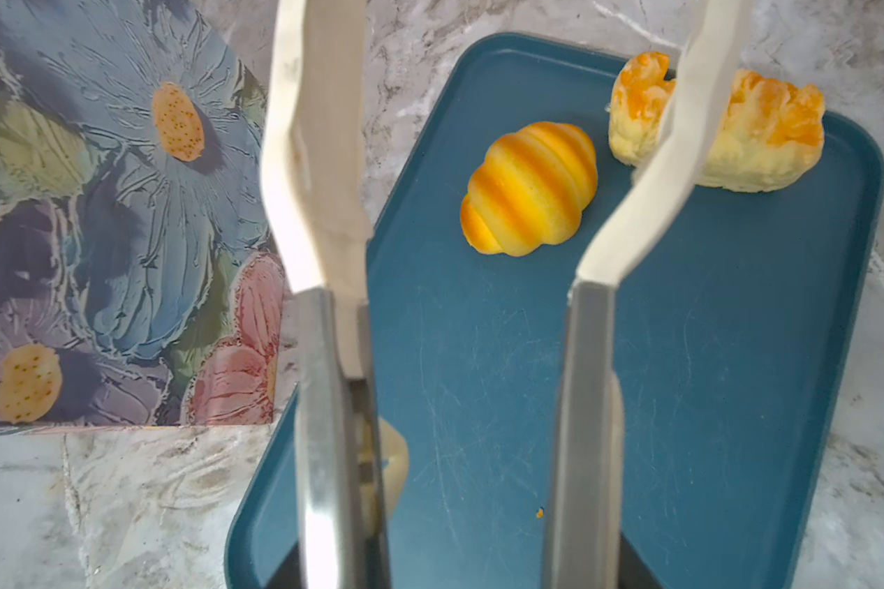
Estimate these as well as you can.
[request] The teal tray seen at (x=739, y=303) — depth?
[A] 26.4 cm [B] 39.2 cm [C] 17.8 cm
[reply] [A]
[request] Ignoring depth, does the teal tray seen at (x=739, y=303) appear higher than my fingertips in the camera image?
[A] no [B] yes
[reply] [B]
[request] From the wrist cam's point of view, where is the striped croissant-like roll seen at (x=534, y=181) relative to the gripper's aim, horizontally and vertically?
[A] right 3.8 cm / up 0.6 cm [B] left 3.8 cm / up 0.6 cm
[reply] [A]
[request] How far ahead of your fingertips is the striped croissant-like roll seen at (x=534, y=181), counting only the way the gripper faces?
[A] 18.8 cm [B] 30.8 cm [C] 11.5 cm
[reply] [A]
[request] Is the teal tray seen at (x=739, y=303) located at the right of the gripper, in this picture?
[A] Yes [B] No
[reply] [A]
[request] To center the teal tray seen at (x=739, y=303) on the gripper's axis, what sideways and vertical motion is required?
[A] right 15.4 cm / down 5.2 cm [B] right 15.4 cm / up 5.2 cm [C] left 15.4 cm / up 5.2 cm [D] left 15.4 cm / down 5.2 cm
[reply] [A]
